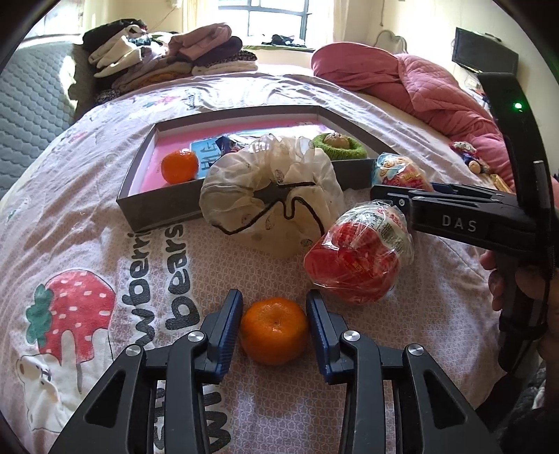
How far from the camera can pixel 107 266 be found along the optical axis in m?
0.133

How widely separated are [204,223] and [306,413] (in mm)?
154

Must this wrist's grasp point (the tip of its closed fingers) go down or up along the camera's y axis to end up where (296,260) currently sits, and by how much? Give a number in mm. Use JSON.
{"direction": "up", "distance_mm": 20}

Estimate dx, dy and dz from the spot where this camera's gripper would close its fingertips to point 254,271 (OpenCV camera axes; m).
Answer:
(-0.014, -0.013, 0.011)

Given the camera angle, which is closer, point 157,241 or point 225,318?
point 225,318

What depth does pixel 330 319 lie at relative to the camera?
8.8cm

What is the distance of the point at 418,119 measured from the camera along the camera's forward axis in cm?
57.2

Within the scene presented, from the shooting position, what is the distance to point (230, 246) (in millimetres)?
154

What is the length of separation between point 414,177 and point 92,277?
0.270 metres

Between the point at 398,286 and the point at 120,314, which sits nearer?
the point at 120,314

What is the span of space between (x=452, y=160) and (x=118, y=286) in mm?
522

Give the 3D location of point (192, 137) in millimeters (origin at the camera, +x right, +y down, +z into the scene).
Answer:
(-131, -160, 292)

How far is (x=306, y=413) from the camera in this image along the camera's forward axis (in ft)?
0.285

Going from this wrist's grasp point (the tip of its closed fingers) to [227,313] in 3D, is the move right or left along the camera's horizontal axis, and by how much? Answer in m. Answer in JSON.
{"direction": "left", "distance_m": 0.022}

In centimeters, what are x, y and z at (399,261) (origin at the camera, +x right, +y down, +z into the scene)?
(6.6, 1.2, 10.2)

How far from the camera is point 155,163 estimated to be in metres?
0.239

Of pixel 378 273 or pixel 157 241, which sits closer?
pixel 378 273

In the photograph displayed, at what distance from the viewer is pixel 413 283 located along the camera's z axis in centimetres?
14.3

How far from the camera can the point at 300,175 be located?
0.427 feet

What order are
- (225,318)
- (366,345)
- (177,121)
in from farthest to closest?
(177,121)
(225,318)
(366,345)

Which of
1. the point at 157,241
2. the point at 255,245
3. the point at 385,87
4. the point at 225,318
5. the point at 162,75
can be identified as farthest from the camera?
the point at 162,75

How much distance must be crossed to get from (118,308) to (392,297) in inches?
7.45

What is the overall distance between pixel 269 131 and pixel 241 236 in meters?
0.240

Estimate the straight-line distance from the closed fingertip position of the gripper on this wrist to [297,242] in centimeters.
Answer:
3.6

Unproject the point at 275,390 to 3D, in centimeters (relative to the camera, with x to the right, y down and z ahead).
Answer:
(0.0, 8.2, 9.6)

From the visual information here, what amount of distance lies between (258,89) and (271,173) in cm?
55.5

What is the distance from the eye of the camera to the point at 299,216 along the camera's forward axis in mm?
124
